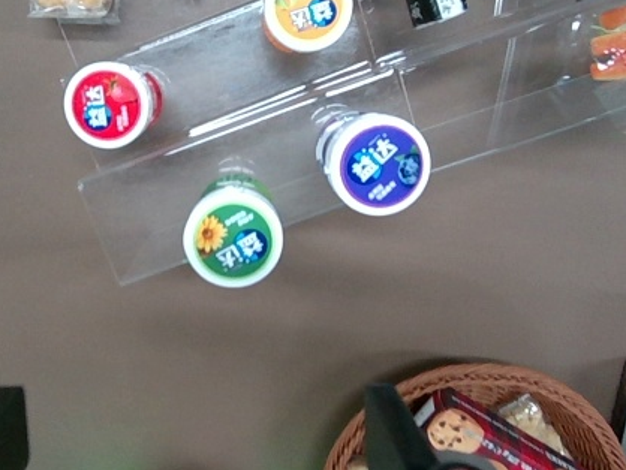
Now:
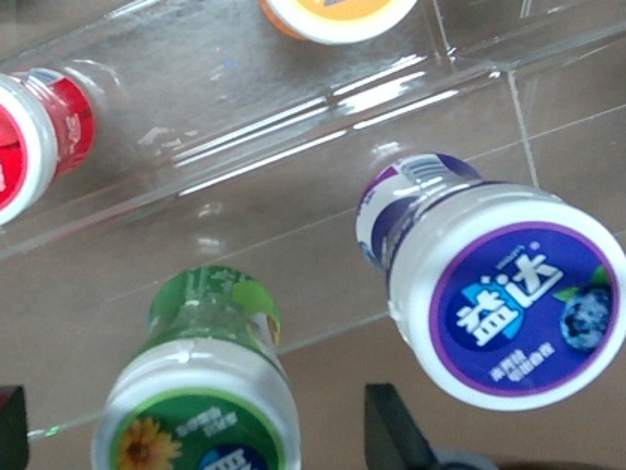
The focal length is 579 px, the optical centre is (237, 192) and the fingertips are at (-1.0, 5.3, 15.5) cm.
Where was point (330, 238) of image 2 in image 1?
[303, 162]
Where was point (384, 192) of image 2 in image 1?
[329, 129]
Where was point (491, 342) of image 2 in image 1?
[368, 180]
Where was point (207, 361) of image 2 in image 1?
[240, 191]
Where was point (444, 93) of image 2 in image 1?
[363, 79]
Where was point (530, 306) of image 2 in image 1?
[384, 163]
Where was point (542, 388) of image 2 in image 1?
[392, 203]
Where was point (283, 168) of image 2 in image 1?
[278, 119]
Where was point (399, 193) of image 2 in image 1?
[334, 127]
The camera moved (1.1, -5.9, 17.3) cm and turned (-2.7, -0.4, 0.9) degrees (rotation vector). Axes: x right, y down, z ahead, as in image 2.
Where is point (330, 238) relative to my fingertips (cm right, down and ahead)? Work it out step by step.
In image 1: (303, 162)
Lens distortion: small
With the camera's turn undone = (303, 162) rotated by (2.7, 0.4, -0.9) degrees = (307, 133)
Disparity in y = 133 − 238 = -105 px
Pixels from centre = 133 − 192 = -59 px
Depth = (focal length × move down − pixels from centre × move ahead) / disparity = (579 × (-5.9) − (-59) × 17.3) / (-105) = (-3416.1 − (-1020.7)) / (-105) = -2395.4 / (-105) = 22.8 cm
Right of the camera = (x − centre x) × depth / focal length = (330 − 237) × 22.8 / 579 = 3.7 cm
Down from the camera = (y − centre y) × depth / focal length = (238 − 192) × 22.8 / 579 = 1.8 cm
Offset = (right, down, depth) − fingertips = (3.7, 1.8, 22.8) − (-1.0, 5.3, 15.5) = (4.7, -3.5, 7.3) cm
Would the fingertips close on that exact spot? no
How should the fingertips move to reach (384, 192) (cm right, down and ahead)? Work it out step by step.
In image 1: (329, 129)
Lens distortion: small
With the camera's turn undone = (329, 129) rotated by (2.7, 0.4, -0.9) degrees = (333, 100)
Disparity in y = 100 − 192 = -92 px
Pixels from centre = 100 − 192 = -92 px
Depth = (focal length × move down − pixels from centre × move ahead) / disparity = (579 × (-5.9) − (-92) × 17.3) / (-92) = (-3416.1 − (-1591.6)) / (-92) = -1824.5 / (-92) = 19.8 cm
Right of the camera = (x − centre x) × depth / focal length = (384 − 237) × 19.8 / 579 = 5.0 cm
Down from the camera = (y − centre y) × depth / focal length = (192 − 192) × 19.8 / 579 = 0.0 cm
Offset = (right, down, depth) − fingertips = (5.0, 0.0, 19.8) − (-1.0, 5.3, 15.5) = (6.0, -5.3, 4.3) cm
Would the fingertips close on that exact spot? no
